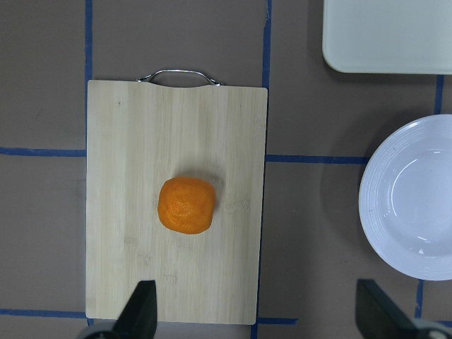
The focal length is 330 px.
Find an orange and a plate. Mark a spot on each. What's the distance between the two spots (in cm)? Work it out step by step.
Orange: pixel (186, 206), depth ≈ 38.4 cm
Plate: pixel (405, 190), depth ≈ 45.7 cm
Offset across the image ≈ 29.8 cm
Depth offset = 45.7 − 38.4 = 7.3 cm
Distance = √(offset across the image² + depth offset²) = √(29.8² + 7.3²) = 30.7 cm
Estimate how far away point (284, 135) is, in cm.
45.6
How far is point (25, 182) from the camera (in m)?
0.460
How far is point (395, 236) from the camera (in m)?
0.449
